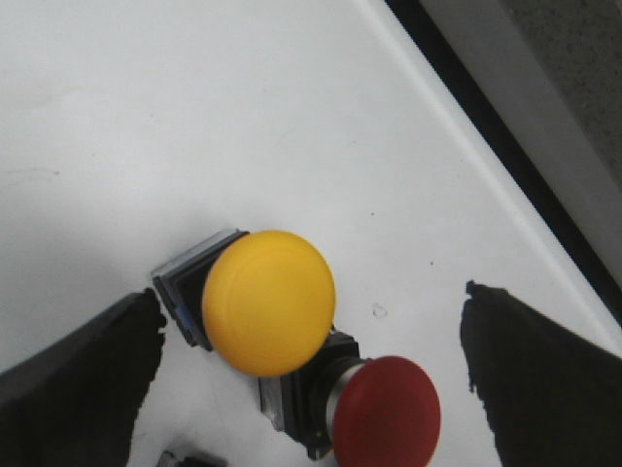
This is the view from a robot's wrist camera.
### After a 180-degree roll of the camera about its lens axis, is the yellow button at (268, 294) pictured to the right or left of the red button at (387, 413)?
Right.

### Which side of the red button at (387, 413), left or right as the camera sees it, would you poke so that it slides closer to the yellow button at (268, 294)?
Right.

